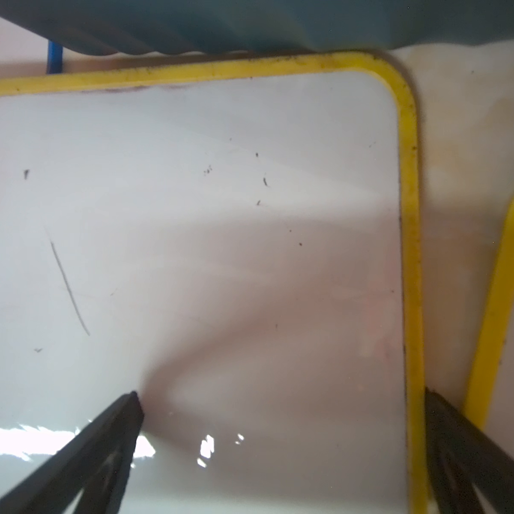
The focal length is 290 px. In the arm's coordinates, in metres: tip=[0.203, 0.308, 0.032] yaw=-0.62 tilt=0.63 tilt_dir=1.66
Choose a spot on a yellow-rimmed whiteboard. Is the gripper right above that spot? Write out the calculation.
Yellow-rimmed whiteboard: at (115, 236)
Where the gripper would land: (279, 409)
Error right in the image ≈ -0.049 m
Error up in the image ≈ 0.055 m
Image right, in the arm's axes = (cos(yaw), sin(yaw)) = (cos(-0.62), sin(-0.62)) = (0.814, -0.581)
Image up, in the arm's axes = (-sin(yaw), cos(yaw)) = (0.581, 0.814)
Move = error right × image right + error up × image up = -0.049 × (0.814, -0.581) + 0.055 × (0.581, 0.814) = (-0.008, 0.073) m
Goal = tip + move = (0.203, 0.308) + (-0.008, 0.073) = (0.195, 0.381) m
Distance to move = √((-0.008)² + 0.073²) = 0.073 m
Lined up (within 0.02 m)? 0.073 ≥ 0.02, so no
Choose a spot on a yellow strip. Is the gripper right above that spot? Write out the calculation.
Yellow strip: at (346, 61)
Where the gripper would land: (279, 409)
Error right in the image ≈ 0.022 m
Error up in the image ≈ 0.105 m
Image right, in the arm's axes = (cos(yaw), sin(yaw)) = (cos(-0.62), sin(-0.62)) = (0.814, -0.581)
Image up, in the arm's axes = (-sin(yaw), cos(yaw)) = (0.581, 0.814)
Move = error right × image right + error up × image up = 0.022 × (0.814, -0.581) + 0.105 × (0.581, 0.814) = (0.079, 0.073) m
Goal = tip + move = (0.203, 0.308) + (0.079, 0.073) = (0.282, 0.381) m
Distance to move = √(0.079² + 0.073²) = 0.108 m
Lined up (within 0.02 m)? 0.108 ≥ 0.02, so no
